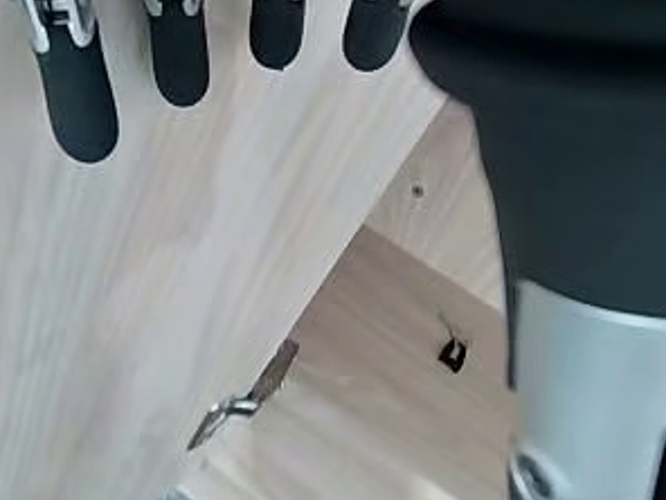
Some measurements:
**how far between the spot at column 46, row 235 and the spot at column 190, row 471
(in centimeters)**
37.3

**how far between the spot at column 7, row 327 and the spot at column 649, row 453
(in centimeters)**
17.8

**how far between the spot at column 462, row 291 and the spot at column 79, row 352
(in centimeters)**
54.6

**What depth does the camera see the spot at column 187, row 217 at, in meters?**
0.231

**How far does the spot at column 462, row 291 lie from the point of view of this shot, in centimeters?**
74.7

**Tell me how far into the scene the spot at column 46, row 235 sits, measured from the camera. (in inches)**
7.2

